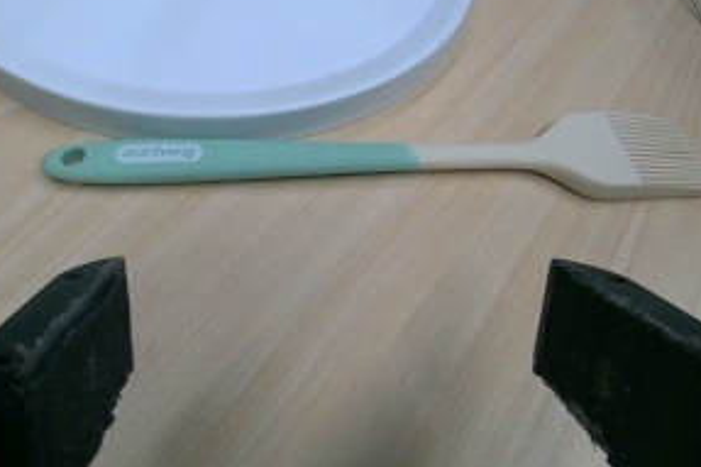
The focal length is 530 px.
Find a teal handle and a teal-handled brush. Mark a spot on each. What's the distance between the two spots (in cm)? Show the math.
Teal handle: pixel (111, 162), depth ≈ 15.0 cm
Teal-handled brush: pixel (614, 155), depth ≈ 16.4 cm
Offset in the image plane ≈ 15.1 cm
Depth offset = 16.4 - 15.0 = 1.4 cm
Straight-line distance = √(offset in the image plane² + depth offset²) = √(15.1² + 1.4²) = 15.2 cm
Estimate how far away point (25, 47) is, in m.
0.168
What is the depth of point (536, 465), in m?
0.123
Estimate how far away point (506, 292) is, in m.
0.146
